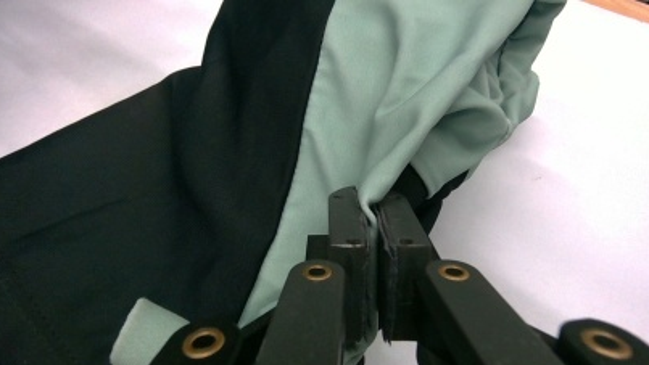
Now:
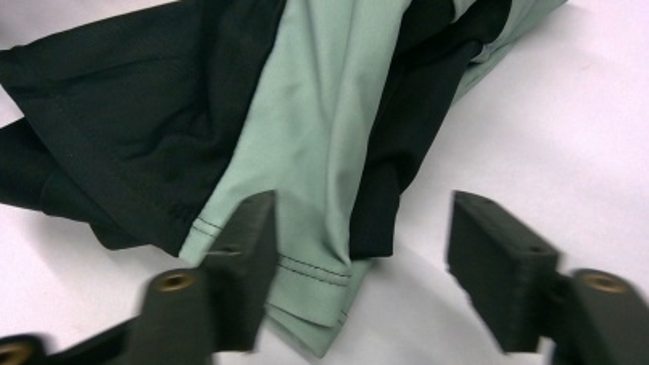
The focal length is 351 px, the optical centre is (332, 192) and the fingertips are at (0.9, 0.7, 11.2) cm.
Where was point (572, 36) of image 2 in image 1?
[528, 143]
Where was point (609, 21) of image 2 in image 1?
[559, 130]
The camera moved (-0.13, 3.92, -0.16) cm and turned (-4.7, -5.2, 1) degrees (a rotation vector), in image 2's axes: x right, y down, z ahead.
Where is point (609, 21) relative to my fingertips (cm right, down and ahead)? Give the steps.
In image 1: (559, 130)
Lens distortion: small
Without the rotation = (559, 130) rotated by (4.7, 5.2, -1) degrees = (611, 90)
Parallax in y = 90 - 21 = 69 px
Pixels from centre = 90 - 192 = -102 px
Depth = (focal length * move down - pixels from centre * move ahead) / parallax = (351 * 3.92 - (-102) * (-0.16)) / 69 = (1375.92 - 16.32) / 69 = 1359.6 / 69 = 19.7 cm
Right of the camera ~ 15.7 cm
Down from the camera ~ -9.7 cm
Offset = (right, down, depth) - fingertips = (15.7, -9.7, 19.7) - (0.9, 0.7, 11.2) = (14.8, -10.4, 8.5) cm
Between the fingers? no
